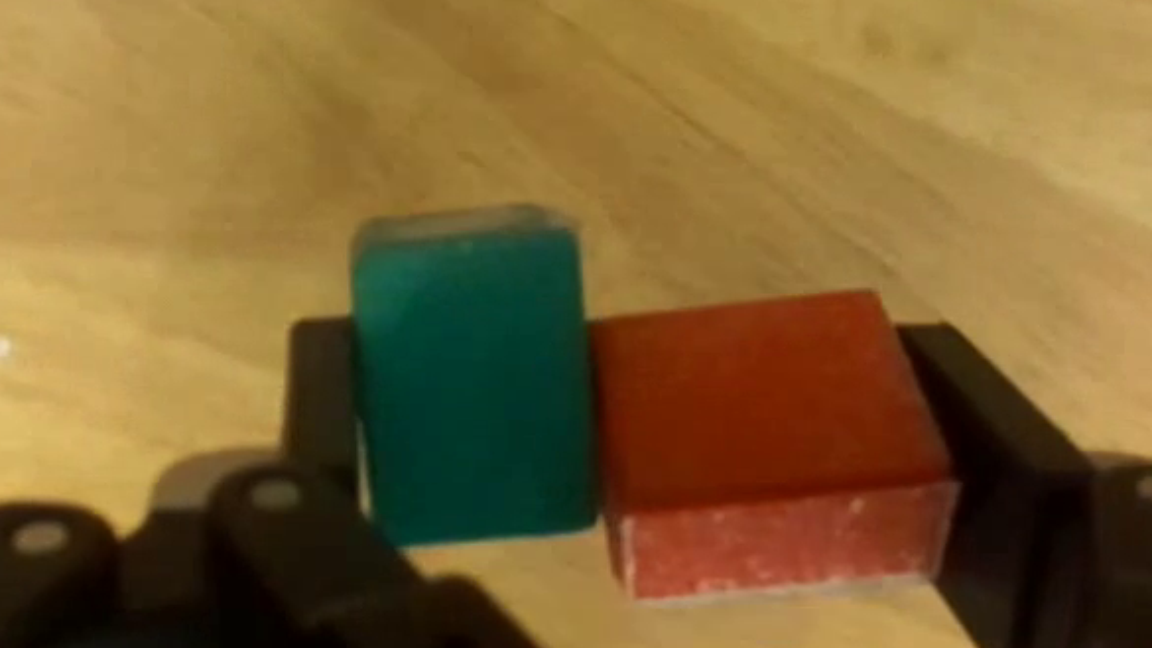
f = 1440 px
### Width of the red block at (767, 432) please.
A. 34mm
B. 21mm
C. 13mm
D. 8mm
A

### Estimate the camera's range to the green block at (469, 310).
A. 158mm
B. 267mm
A

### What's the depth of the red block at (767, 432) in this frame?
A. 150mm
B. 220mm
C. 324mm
A

